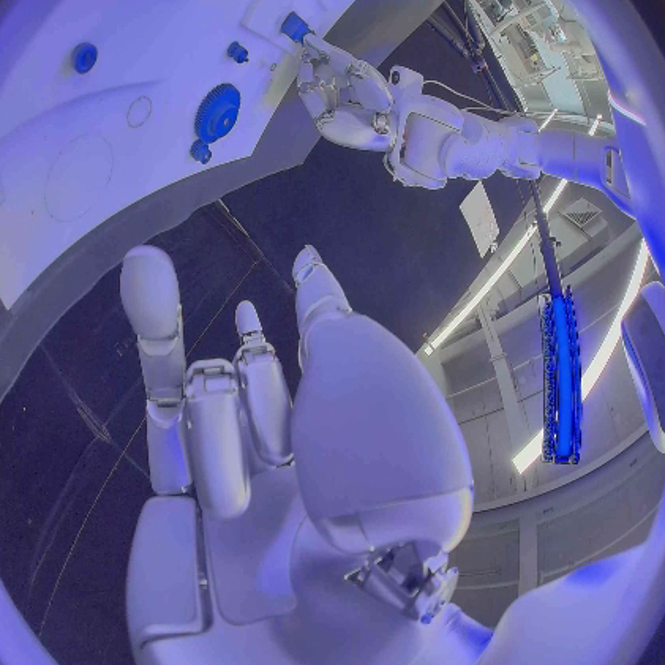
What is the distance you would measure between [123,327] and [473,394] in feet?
10.79

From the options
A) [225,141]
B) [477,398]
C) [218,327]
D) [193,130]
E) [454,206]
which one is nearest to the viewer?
[193,130]

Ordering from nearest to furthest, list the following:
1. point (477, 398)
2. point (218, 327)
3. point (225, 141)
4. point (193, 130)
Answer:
point (193, 130) < point (225, 141) < point (218, 327) < point (477, 398)

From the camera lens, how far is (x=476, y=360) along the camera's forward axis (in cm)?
249.2

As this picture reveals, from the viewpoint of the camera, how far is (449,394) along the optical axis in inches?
99.38

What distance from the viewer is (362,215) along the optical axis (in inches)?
39.63

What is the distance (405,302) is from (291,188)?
78.0 centimetres

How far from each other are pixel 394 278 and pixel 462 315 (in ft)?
5.35

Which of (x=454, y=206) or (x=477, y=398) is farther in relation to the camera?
(x=477, y=398)

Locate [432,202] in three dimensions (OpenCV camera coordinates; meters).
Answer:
(0.539, -0.551, 1.004)

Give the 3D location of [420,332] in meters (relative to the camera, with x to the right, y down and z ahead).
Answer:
(0.549, -0.001, 1.271)

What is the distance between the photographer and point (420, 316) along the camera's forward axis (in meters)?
1.23

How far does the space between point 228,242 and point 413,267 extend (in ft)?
3.18

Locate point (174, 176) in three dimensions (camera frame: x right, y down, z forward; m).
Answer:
(-0.192, -0.159, 0.192)

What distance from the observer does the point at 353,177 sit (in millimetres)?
930

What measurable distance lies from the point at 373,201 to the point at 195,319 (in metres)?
0.92

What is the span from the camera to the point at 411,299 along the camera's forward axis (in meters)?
1.18

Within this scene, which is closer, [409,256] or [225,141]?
[225,141]

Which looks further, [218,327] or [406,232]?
[406,232]

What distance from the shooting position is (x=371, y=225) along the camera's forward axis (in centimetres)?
102.7

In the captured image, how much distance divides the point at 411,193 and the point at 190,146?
1.06 m

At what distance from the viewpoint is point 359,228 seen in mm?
1027

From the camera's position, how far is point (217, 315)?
0.80 metres
